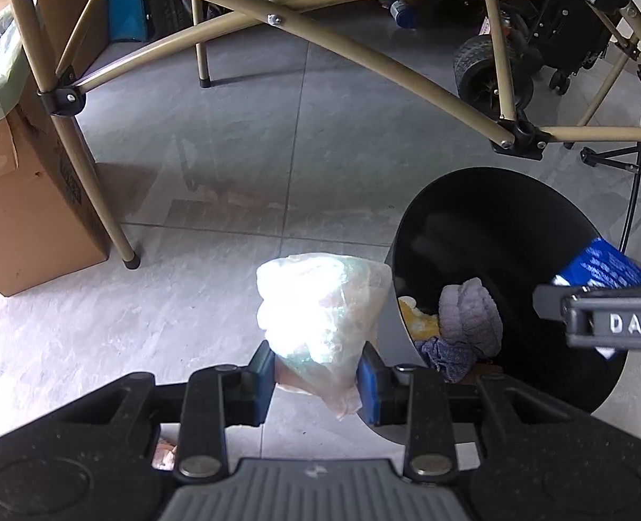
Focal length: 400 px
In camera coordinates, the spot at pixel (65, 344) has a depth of 47 cm.
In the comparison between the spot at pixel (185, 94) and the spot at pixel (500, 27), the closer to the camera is the spot at pixel (500, 27).
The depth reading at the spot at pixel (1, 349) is 45 cm.
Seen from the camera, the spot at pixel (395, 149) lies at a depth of 70 cm.
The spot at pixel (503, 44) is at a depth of 30 cm.
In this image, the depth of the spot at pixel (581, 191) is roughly 72 cm.
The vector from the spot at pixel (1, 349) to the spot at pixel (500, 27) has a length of 77 cm.
